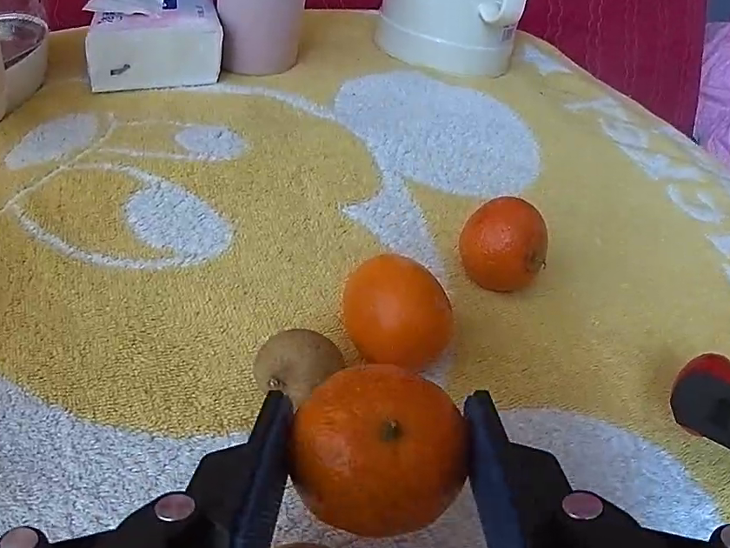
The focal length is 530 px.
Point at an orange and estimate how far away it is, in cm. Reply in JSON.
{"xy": [377, 434], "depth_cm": 9.9}
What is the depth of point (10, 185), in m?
0.223
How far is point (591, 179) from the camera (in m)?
0.325
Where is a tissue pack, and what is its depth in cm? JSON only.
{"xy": [169, 45], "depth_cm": 31.5}
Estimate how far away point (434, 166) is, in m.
0.298
